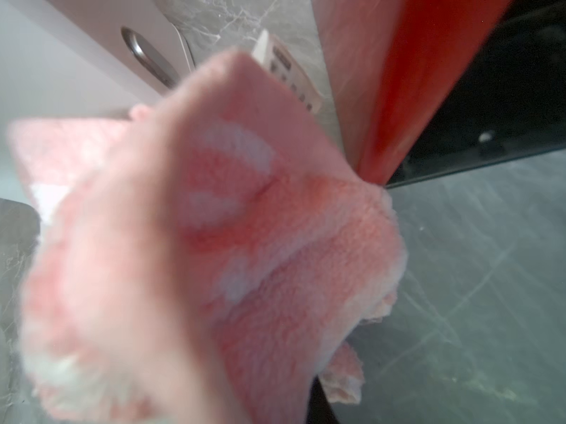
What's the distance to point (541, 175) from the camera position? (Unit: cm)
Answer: 9.7 cm
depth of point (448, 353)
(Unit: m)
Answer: 0.097 m
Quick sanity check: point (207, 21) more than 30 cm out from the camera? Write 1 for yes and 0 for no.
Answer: 0
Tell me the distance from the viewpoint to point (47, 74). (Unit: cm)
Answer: 7.6 cm
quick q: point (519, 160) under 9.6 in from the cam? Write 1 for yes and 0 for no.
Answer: 1
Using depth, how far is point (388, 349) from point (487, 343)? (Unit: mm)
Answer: 35 mm
